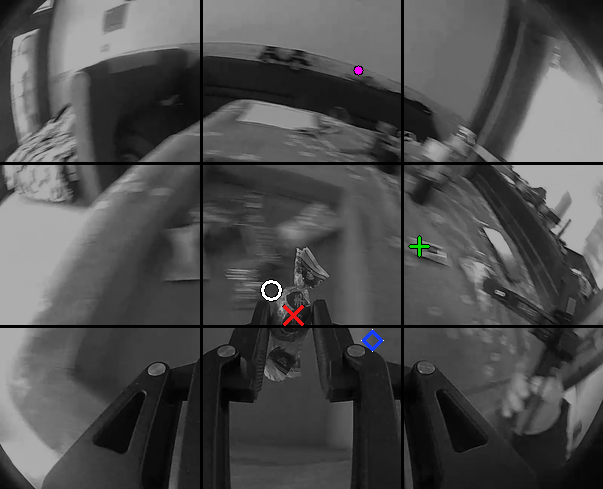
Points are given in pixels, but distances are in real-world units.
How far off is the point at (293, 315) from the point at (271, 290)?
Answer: That's roughly 10.5 centimeters.
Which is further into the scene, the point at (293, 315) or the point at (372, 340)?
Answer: I'd go with the point at (372, 340).
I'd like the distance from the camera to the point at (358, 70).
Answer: About 124.6 centimeters.
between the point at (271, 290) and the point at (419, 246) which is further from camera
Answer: The more distant is the point at (419, 246).
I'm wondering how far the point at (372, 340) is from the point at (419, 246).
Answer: Around 18.9 centimeters.
